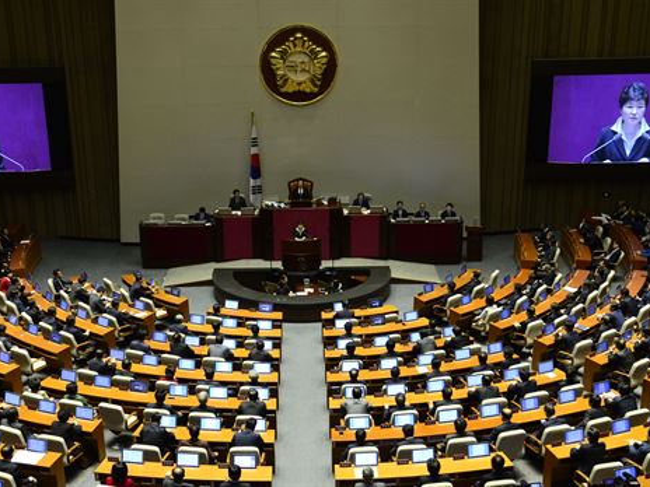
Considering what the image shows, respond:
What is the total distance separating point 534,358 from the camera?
15.6 meters

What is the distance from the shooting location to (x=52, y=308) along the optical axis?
57.6 feet

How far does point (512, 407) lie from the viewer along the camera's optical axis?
13.1 metres

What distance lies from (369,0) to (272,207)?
6244mm

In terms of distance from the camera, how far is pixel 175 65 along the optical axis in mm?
23391

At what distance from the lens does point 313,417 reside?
558 inches

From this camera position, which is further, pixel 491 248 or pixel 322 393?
pixel 491 248

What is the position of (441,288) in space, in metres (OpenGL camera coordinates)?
(2.61, -1.02, -19.32)

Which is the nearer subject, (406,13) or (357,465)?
(357,465)

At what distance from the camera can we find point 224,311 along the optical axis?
1809cm

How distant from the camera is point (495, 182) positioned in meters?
25.4

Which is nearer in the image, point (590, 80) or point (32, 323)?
point (32, 323)

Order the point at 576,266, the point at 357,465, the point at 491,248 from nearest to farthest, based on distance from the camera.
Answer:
the point at 357,465 → the point at 576,266 → the point at 491,248

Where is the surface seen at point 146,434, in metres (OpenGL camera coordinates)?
(-2.46, -2.63, -11.80)

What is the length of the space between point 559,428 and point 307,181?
42.9 ft

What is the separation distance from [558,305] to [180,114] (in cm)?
1182

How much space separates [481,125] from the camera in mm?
24939

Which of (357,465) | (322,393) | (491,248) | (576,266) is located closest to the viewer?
(357,465)

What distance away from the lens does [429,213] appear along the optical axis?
24.7 metres

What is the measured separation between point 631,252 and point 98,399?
1272 cm

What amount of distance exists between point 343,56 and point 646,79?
26.9 ft

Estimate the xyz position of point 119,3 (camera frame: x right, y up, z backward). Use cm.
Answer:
(-550, 644, -2294)

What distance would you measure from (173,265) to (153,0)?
23.4ft
